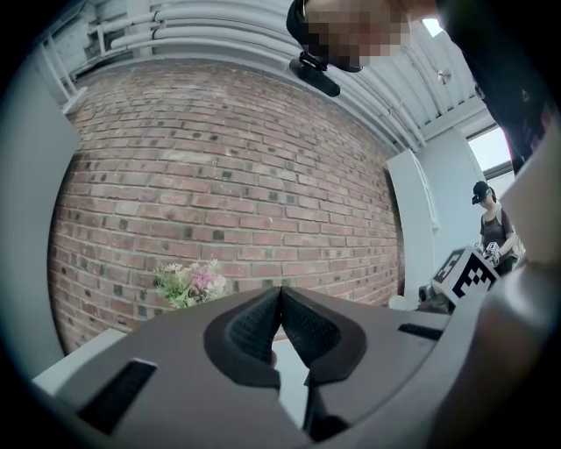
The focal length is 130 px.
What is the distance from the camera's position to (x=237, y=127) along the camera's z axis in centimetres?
56.7

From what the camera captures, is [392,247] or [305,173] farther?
[392,247]

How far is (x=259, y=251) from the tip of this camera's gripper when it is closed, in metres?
0.40

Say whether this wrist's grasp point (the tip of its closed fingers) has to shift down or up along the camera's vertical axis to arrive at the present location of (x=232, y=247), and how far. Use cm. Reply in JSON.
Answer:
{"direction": "down", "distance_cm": 4.1}

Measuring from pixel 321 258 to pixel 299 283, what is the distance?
0.16m

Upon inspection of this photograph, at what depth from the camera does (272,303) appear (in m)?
0.09

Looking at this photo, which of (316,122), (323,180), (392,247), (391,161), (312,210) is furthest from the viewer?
(391,161)

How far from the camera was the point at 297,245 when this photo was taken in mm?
561

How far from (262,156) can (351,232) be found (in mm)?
634

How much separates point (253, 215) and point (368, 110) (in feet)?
6.04

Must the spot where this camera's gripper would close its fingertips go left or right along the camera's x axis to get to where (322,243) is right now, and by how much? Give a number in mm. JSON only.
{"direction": "right", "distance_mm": 195}

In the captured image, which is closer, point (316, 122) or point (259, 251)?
point (259, 251)

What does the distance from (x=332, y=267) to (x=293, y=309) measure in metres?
0.61

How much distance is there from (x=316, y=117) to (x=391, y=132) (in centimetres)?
140.8

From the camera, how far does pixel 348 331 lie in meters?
0.04

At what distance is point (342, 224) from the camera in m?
0.70

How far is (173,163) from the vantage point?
16.71 inches

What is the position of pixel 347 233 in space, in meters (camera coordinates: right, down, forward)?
(0.383, 0.068, 0.701)

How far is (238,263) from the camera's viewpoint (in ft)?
1.49

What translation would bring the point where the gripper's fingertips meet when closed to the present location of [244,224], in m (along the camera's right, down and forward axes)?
(-0.140, -0.041, 0.382)

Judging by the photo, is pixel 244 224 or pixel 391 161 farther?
pixel 391 161

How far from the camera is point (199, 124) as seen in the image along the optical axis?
1.617 feet

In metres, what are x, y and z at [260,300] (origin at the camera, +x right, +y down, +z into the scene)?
(-0.012, 0.050, 0.076)

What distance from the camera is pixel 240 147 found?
1.805 feet

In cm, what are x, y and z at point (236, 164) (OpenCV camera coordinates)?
(-18.7, -24.6, 52.7)

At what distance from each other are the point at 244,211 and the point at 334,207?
0.48 m

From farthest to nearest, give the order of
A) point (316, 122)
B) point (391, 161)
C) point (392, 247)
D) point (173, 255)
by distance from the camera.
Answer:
point (391, 161) → point (392, 247) → point (316, 122) → point (173, 255)
